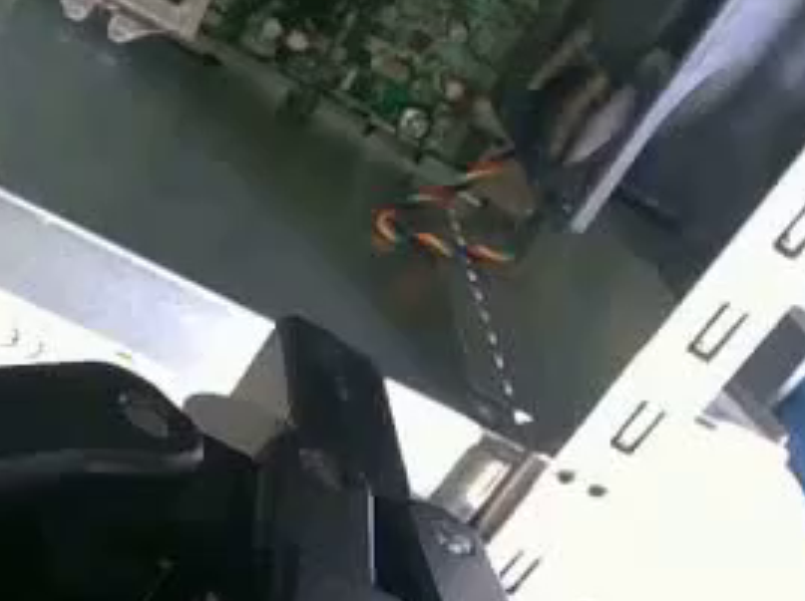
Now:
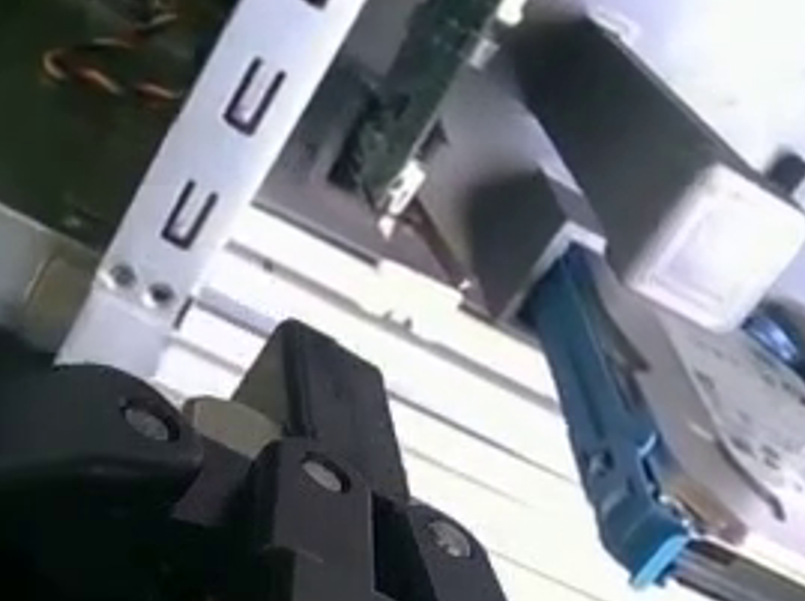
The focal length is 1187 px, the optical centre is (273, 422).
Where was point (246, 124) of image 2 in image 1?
[706, 354]
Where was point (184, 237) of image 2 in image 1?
[629, 445]
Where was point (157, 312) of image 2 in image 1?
[590, 506]
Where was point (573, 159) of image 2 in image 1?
out of view
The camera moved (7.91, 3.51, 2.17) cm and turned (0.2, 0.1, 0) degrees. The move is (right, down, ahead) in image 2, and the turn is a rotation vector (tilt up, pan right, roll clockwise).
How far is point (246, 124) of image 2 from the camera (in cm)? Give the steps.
In image 1: (706, 354)
Lens distortion: small
With the camera's turn undone = (706, 354) rotated by (-0.2, -0.1, 0) degrees = (704, 358)
Disparity in x = 704 − 246 = 458 px
Pixels from centre = 704 − 273 = 431 px
Depth = (focal length × move right − pixels from centre × move ahead) / disparity = (1187 × 7.91 − 431 × 2.17) / 458 = (9389.17 − 935.27) / 458 = 8453.9 / 458 = 18.5 cm
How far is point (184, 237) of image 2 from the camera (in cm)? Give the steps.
In image 1: (629, 445)
Lens distortion: small
With the camera's turn undone = (629, 445) rotated by (-0.2, -0.1, 0) degrees = (627, 449)
Disparity in x = 627 − 184 = 443 px
Pixels from centre = 627 − 273 = 354 px
Depth = (focal length × move right − pixels from centre × move ahead) / disparity = (1187 × 7.91 − 354 × 2.17) / 443 = (9389.17 − 768.18) / 443 = 8620.99 / 443 = 19.5 cm
